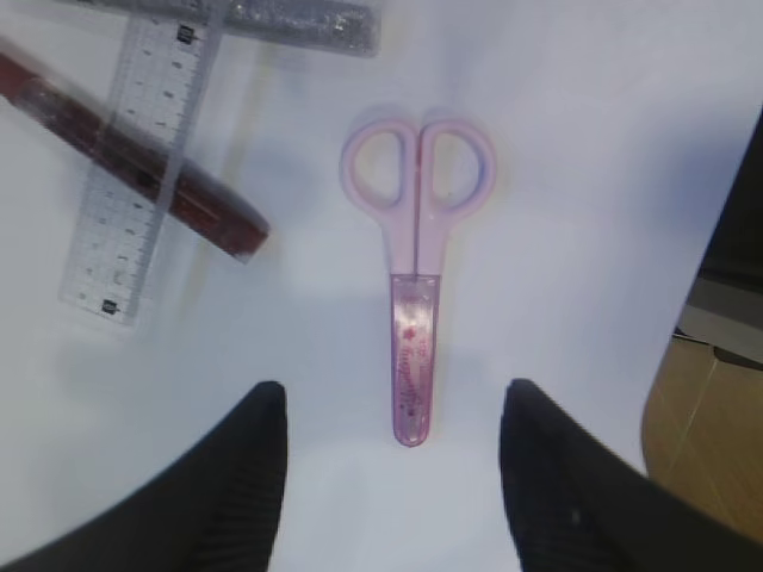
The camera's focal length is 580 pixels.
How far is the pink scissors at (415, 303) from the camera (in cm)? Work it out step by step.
Real size ≈ 12.0 cm
Opposite edges: (413, 446), (419, 131)
Size in the image = √((419 − 413)² + (446 − 131)²) = 315 px
Depth = focal length × real size / size in the image = 580 × 12.0 / 315 = 22.1 cm
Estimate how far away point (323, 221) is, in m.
0.217
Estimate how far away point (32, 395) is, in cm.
24.8
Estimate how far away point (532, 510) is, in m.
0.098
